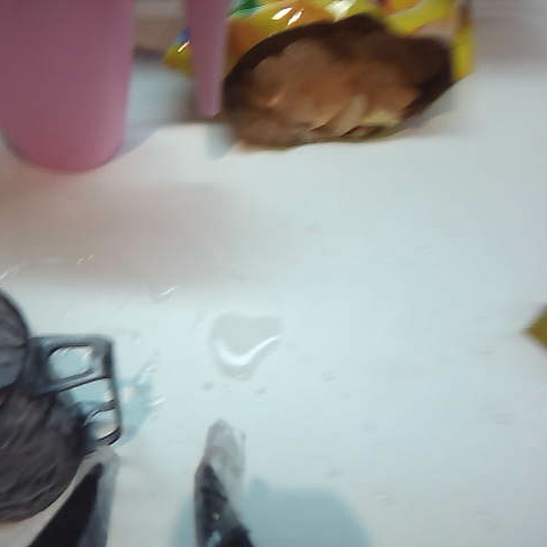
[INFO] the open snack bag located at (343, 68) side relative to gripper (left/right): right
[INFO] forward gripper travel left to the open snack bag located at (343, 68): 13 inches
